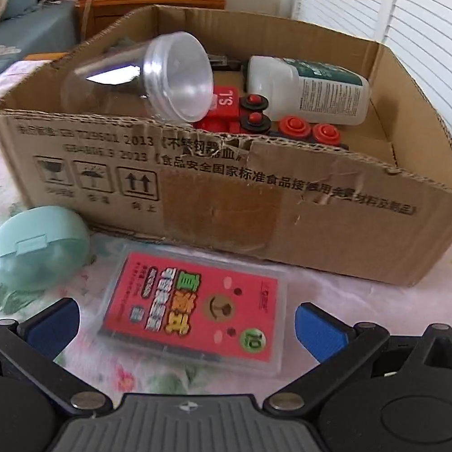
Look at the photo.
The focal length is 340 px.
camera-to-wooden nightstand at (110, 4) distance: 0.868m
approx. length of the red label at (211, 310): 0.078m
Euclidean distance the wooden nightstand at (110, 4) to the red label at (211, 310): 1.051m
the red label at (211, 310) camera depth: 0.153m
